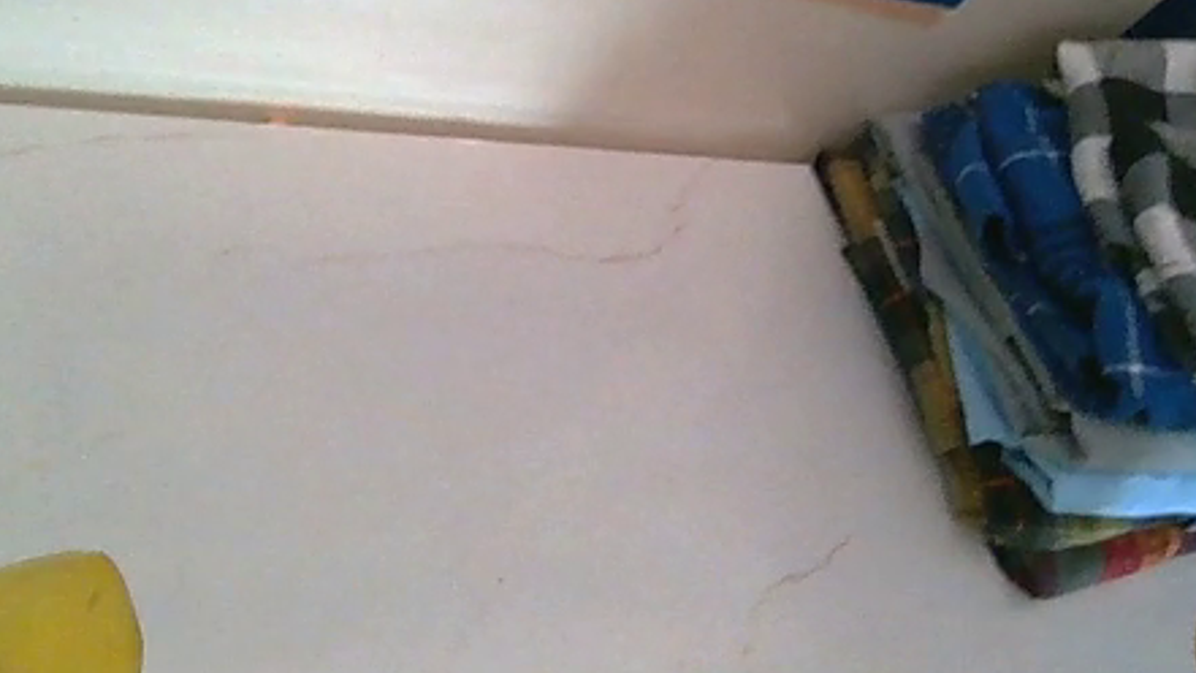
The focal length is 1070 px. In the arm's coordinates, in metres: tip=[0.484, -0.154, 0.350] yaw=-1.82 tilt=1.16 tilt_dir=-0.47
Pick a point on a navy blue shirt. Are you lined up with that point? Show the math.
Navy blue shirt: pixel (1034, 210)
Spot straight below the gripper: below the picture
Offset right in the picture ≈ 0.283 m
Offset up in the picture ≈ 0.267 m
Picture right, in the arm's axes = (cos(yaw), sin(yaw)) = (cos(-1.82), sin(-1.82)) = (-0.247, -0.969)
Picture up, in the arm's axes = (-sin(yaw), cos(yaw)) = (0.969, -0.247)
Move = offset right · picture right + offset up · picture up = 0.283 · (-0.247, -0.969) + 0.267 · (0.969, -0.247) = (0.189, -0.340) m
Target = tip + move = (0.484, -0.154) + (0.189, -0.340) = (0.673, -0.494) m
Distance to move = √(0.189² + (-0.340)²) = 0.389 m
Lined up (within 0.02 m)? 0.389 ≥ 0.02, so no
